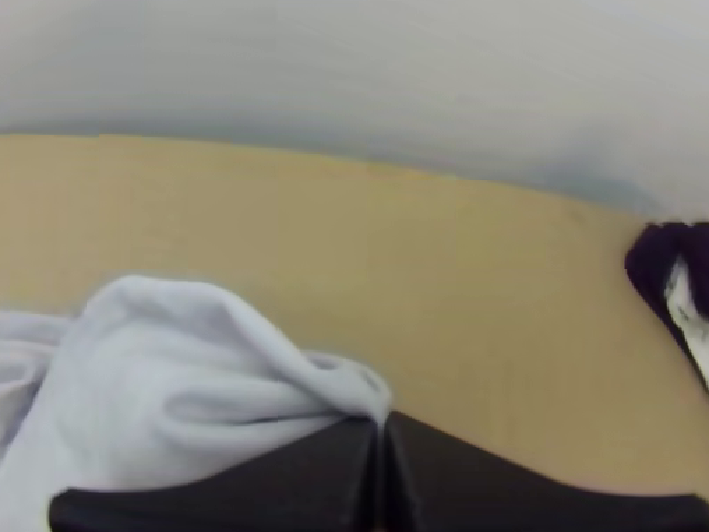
i need the depth for the spot at pixel (406, 69) 524 mm
Under 270 mm from the camera, the spot at pixel (243, 56)? No
How far is the spot at pixel (236, 120) away from the spot at pixel (602, 231)? 548 mm
camera to the spot at pixel (476, 331) distance pls 468 mm
Please determine how far apart the spot at pixel (678, 134) and the spot at pixel (478, 246) are. 503 mm
Distance between the spot at pixel (476, 331) and the spot at pixel (406, 69) please 306 mm
